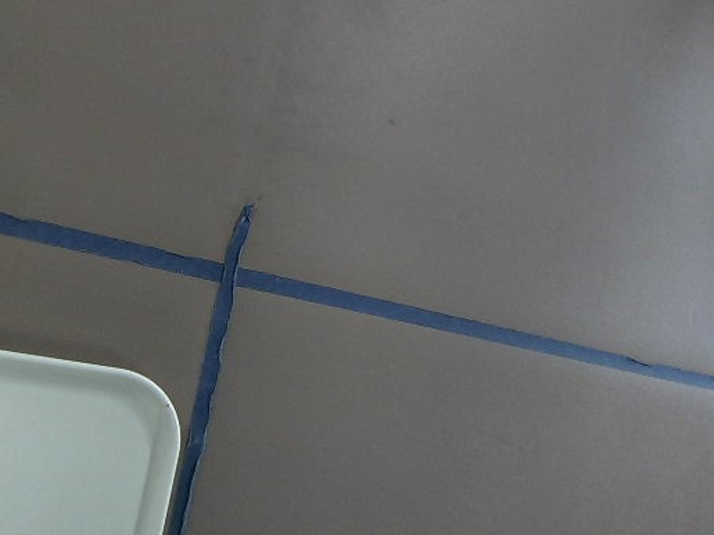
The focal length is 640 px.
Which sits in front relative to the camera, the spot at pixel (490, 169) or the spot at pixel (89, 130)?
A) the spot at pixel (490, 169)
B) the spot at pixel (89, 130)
B
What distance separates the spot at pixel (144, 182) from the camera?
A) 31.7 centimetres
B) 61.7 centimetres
A
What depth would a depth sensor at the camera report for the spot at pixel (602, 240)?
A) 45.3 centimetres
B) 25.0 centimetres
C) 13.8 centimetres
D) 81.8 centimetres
A
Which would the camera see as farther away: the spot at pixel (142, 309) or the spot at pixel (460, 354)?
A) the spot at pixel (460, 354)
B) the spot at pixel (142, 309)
A
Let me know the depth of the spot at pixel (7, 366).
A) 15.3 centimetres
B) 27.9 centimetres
B
